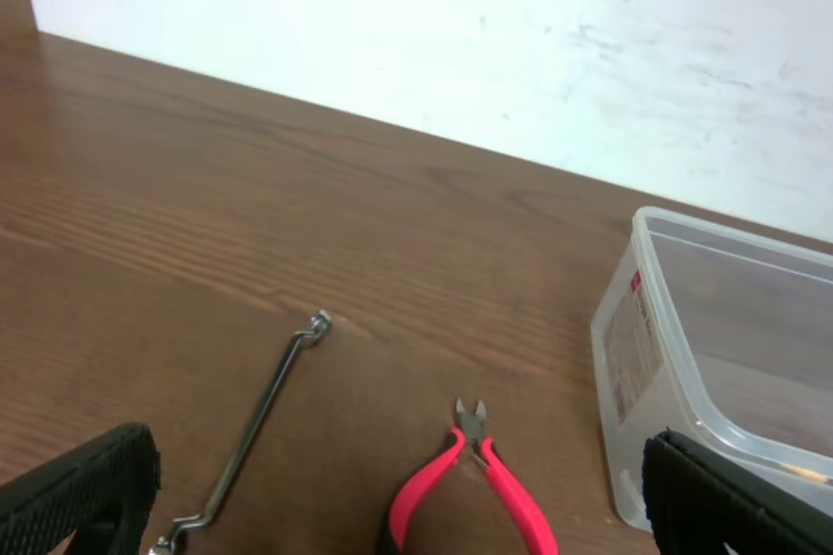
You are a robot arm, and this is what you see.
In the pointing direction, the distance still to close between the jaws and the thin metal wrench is 19.5 centimeters.
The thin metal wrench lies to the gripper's left.
